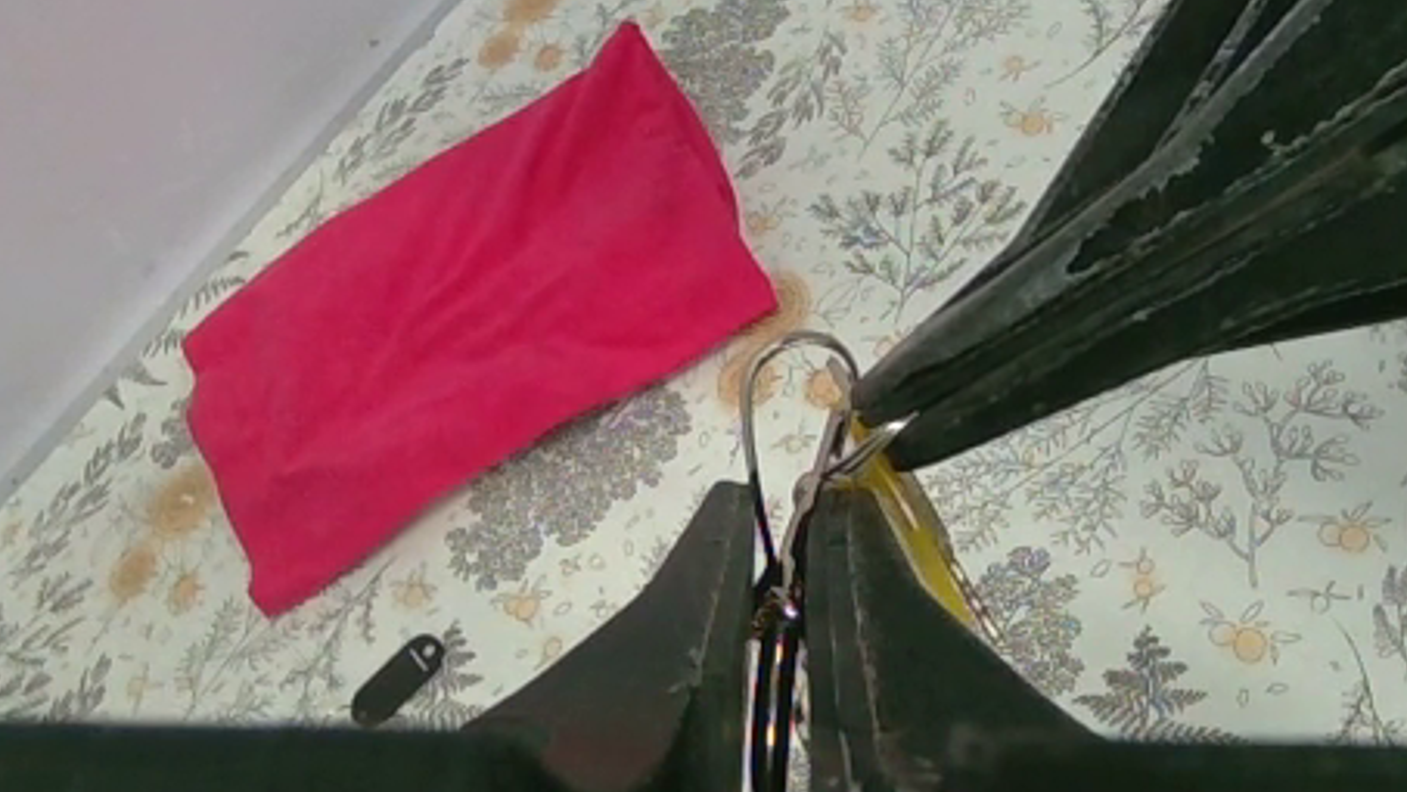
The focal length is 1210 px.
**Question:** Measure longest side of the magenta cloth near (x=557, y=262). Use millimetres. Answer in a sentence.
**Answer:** The object referred to as the magenta cloth near (x=557, y=262) is roughly 295 mm long.

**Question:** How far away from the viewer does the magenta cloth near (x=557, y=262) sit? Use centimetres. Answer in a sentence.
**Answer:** Seen from the camera, the magenta cloth near (x=557, y=262) lies at a depth of 61 cm.

